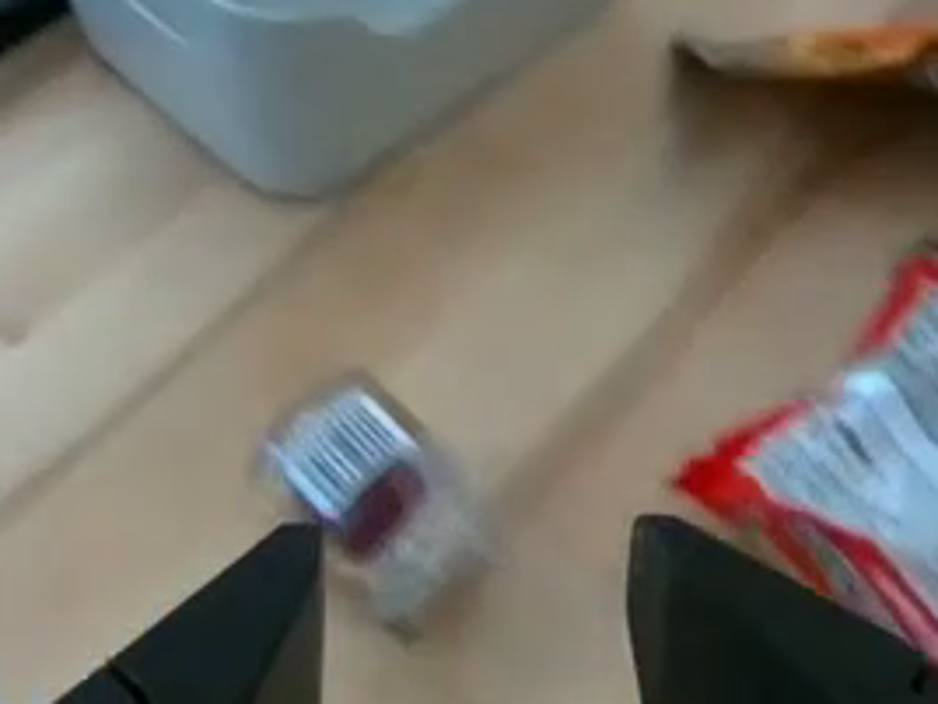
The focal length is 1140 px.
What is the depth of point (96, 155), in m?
0.368
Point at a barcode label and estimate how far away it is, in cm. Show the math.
Pixel: (376, 471)
Endpoints: (293, 493), (384, 411)
Apparent span = √((384 − 293)² + (493 − 411)²) = 122 px
True span ≈ 2.9 cm
Depth = focal length × true span / apparent span = 1140 × 2.9 / 122 = 27.1 cm
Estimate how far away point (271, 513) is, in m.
0.303
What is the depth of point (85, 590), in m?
0.292
